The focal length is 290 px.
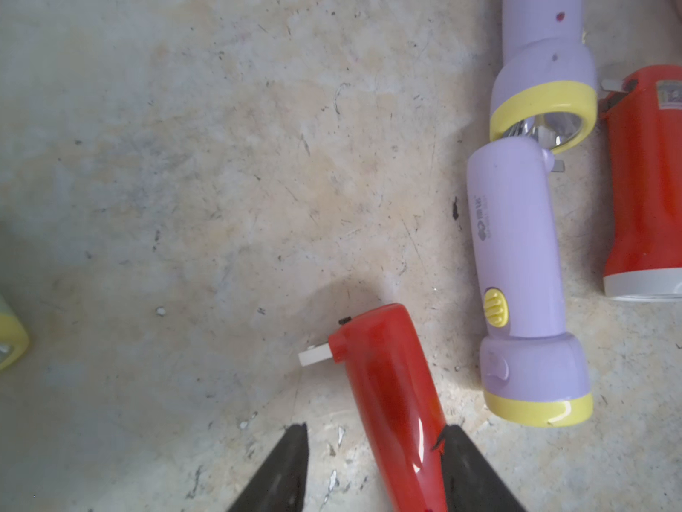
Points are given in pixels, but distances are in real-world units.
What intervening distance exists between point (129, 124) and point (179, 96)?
2.6cm

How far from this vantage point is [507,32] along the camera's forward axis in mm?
134

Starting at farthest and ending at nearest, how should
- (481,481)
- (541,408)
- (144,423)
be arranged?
(144,423) > (541,408) > (481,481)

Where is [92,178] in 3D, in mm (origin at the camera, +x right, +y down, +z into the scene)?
(-113, -33, 144)

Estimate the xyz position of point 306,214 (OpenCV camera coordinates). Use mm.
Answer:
(-16, -19, 148)

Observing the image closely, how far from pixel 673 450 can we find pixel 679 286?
0.384ft

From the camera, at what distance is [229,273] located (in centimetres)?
14.4

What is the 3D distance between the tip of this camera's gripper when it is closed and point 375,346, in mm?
31

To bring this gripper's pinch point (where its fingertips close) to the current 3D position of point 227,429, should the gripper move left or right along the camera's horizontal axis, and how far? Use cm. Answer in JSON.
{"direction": "left", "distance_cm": 6.2}

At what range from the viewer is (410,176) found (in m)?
0.15

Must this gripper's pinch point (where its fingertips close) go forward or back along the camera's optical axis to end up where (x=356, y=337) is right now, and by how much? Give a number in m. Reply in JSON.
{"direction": "forward", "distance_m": 0.025}

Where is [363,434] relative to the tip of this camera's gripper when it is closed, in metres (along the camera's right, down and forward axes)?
(0.003, 0.029, 0.047)

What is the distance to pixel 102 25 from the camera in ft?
0.49

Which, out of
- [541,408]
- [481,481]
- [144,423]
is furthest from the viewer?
[144,423]

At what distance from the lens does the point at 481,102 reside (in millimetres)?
157

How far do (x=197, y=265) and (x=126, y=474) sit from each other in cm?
9.3

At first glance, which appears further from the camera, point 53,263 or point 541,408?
point 53,263

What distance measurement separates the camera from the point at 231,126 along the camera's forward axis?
0.15m

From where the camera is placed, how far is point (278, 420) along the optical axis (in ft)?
0.45

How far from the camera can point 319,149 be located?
5.94 inches

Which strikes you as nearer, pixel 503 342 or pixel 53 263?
pixel 503 342

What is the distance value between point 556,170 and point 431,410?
141 millimetres

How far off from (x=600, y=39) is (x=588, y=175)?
78 mm

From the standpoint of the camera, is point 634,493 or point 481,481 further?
point 634,493

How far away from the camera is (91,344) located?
13.8 centimetres

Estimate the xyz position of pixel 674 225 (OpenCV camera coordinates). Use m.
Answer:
(0.159, -0.014, 0.122)

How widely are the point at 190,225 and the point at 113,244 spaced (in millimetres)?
34
